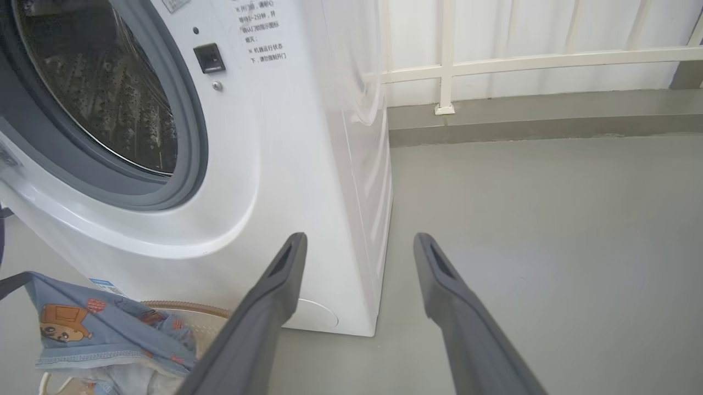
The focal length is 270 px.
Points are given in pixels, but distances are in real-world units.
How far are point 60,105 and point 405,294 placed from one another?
24.72 inches

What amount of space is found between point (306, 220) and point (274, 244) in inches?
2.51

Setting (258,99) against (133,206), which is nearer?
(258,99)

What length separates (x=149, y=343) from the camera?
310 millimetres

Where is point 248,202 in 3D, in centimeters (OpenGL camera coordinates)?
(-11.2, -0.6, -29.3)

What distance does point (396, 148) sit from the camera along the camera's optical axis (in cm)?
96.1

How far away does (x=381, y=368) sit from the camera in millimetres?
412

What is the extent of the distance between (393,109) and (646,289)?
2.794 ft

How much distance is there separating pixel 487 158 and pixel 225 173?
766 mm

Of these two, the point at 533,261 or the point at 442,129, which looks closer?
the point at 533,261

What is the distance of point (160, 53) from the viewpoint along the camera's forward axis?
218mm

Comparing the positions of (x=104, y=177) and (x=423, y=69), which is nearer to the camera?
(x=104, y=177)

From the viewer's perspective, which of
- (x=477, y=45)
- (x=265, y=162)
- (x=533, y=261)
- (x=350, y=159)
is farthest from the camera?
(x=477, y=45)

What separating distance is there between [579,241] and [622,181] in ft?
0.87

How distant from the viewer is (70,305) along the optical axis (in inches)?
10.36

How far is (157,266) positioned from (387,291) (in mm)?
391

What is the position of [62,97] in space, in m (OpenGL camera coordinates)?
(-0.429, 0.149, -0.373)

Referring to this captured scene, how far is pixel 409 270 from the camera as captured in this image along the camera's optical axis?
1.794 feet

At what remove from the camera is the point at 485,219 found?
0.62 metres

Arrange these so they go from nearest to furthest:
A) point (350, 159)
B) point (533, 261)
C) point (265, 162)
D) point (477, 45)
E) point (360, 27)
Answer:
point (265, 162)
point (350, 159)
point (360, 27)
point (533, 261)
point (477, 45)

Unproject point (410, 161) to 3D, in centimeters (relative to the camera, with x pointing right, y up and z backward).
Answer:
(19.4, 11.8, -88.6)

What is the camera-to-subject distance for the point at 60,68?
0.38 meters

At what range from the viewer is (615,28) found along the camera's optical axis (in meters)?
0.76
